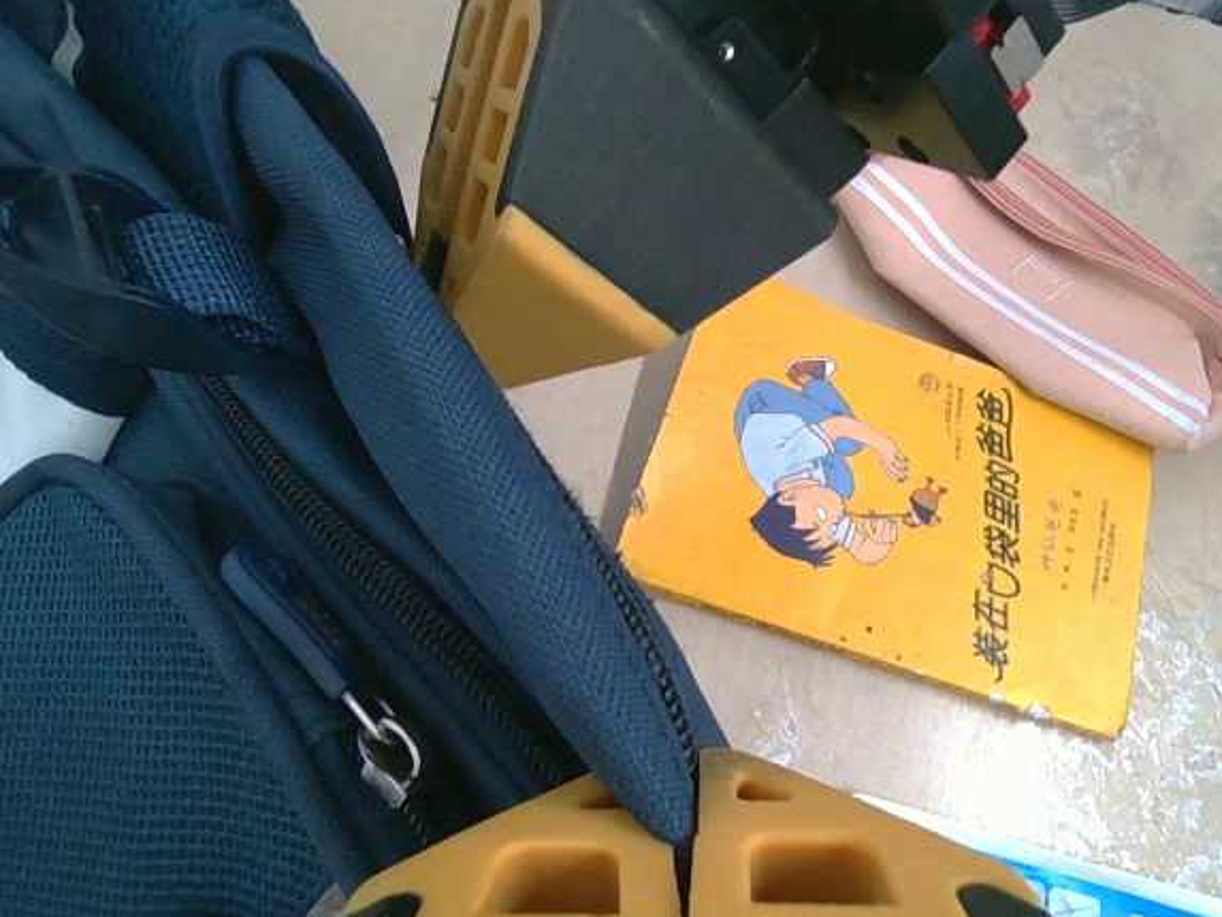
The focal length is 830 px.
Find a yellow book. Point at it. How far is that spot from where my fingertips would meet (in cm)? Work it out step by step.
Where the fingertips would meet: at (680, 788), depth ≈ 9.4 cm
Yellow book: at (856, 489), depth ≈ 34.5 cm
Forward = object depth - fingertip depth = 34.5 - 9.4 = 25.1 cm
Right of the fingertips ≈ 7.5 cm
Down from the fingertips ≈ -3.2 cm
Total distance = sqrt(forward^2 + right^2 + down^2) = sqrt(25.1^2 + 7.5^2 + (-3.2)^2) = 26.4 cm
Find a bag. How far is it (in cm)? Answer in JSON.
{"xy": [320, 623], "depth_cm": 11.2}
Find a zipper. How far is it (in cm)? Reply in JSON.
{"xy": [442, 638], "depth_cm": 10.0}
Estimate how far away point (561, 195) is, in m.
0.118
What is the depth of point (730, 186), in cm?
12.6
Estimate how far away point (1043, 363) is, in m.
0.366
